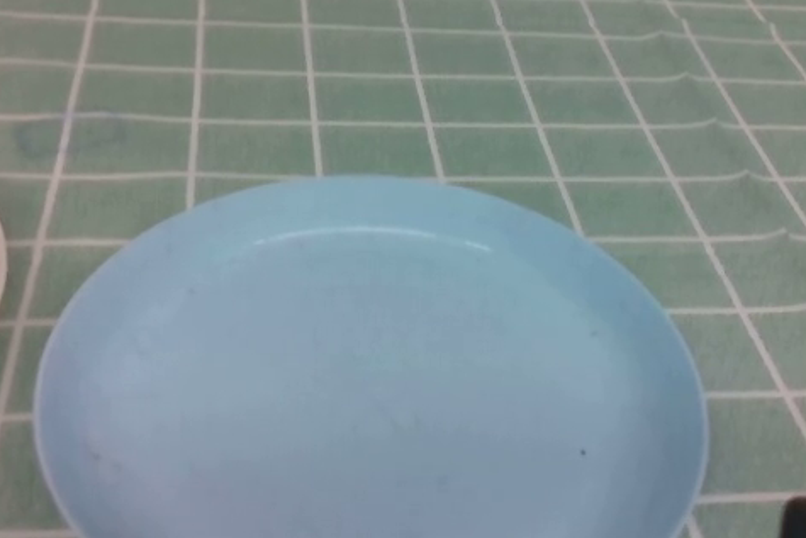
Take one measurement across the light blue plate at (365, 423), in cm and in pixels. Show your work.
Physical size ≈ 18.3 cm
Edge pixels: (36, 424), (705, 424)
Size in pixels = 705 − 36 = 669 px
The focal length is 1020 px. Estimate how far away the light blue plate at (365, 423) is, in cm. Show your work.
Distance from the camera = focal length × physical size ÷ size in pixels = 1020 × 18.3 ÷ 669 = 27.9 cm
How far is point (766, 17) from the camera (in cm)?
52.7
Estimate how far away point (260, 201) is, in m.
0.347
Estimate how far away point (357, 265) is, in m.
0.347
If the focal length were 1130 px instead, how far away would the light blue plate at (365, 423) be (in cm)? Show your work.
Distance from the camera = focal length × physical size ÷ size in pixels = 1130 × 18.3 ÷ 669 = 30.9 cm
